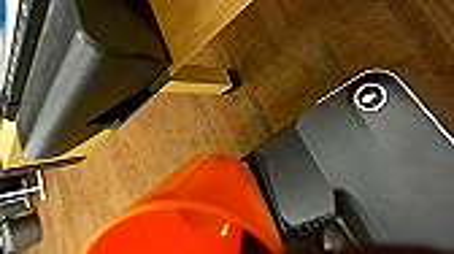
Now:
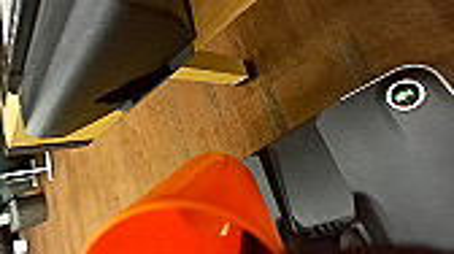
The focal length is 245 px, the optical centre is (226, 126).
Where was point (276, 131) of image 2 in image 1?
[263, 135]
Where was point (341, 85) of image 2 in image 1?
[319, 89]
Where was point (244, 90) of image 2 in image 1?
[231, 98]
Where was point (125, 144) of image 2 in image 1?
[118, 158]
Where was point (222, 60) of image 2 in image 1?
[207, 72]
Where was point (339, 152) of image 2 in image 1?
[317, 153]
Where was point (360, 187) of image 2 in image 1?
[339, 185]
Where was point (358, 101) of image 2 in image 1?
[330, 105]
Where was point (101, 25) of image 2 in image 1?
[88, 69]
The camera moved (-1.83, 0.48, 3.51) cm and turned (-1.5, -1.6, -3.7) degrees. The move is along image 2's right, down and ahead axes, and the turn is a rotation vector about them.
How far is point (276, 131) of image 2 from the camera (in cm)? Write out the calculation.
Match in image 1: (263, 135)
Lens distortion: small
Corrected for the turn = (263, 135) rotated by (1.5, 1.6, 3.7) degrees = (270, 131)
Parallax in x = 270 - 276 = -6 px, too small to triangulate
Depth by eye: about 94.6 cm
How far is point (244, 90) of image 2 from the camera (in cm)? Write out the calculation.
Match in image 1: (231, 98)
Lens distortion: small
Corrected for the turn = (231, 98) rotated by (1.5, 1.6, 3.7) degrees = (240, 92)
Parallax in x = 240 - 244 = -4 px, too small to triangulate
Depth by eye: about 104.1 cm
